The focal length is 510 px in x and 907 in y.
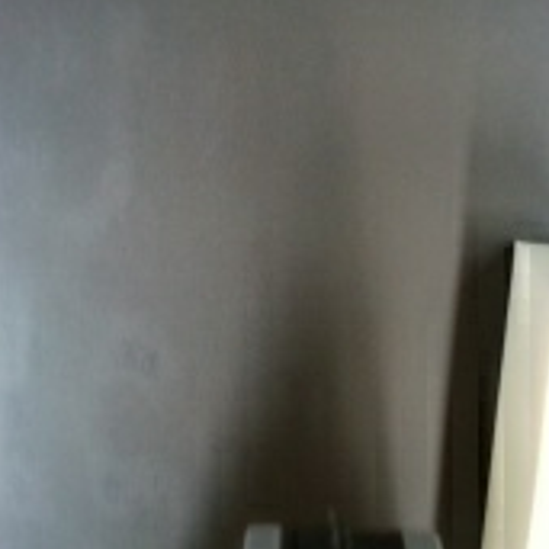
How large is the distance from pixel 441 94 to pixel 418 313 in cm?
4.1

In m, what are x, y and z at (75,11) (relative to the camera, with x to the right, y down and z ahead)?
(-0.059, -0.044, 0.156)

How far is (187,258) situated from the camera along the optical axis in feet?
0.551

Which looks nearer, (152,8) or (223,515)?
(152,8)

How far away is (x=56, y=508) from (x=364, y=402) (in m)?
0.111

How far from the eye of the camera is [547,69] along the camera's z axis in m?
0.156

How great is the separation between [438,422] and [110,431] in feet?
0.375

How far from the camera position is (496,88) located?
0.157 meters

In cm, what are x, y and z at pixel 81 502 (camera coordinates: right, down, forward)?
(-6.8, 4.5, 18.4)

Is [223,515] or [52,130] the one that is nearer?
[52,130]

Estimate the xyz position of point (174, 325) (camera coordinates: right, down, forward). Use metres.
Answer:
(-0.033, 0.010, 0.172)

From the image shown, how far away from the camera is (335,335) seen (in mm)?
171

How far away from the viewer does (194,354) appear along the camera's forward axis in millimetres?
173

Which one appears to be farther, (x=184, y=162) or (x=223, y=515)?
(x=223, y=515)

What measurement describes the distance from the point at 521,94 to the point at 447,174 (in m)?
0.026

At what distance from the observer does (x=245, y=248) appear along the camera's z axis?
0.167m

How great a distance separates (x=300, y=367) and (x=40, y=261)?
8.7 cm

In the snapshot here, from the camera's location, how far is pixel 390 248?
166 millimetres

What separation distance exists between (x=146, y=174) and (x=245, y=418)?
57mm

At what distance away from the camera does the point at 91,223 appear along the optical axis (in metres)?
0.167

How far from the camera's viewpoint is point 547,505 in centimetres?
14.7
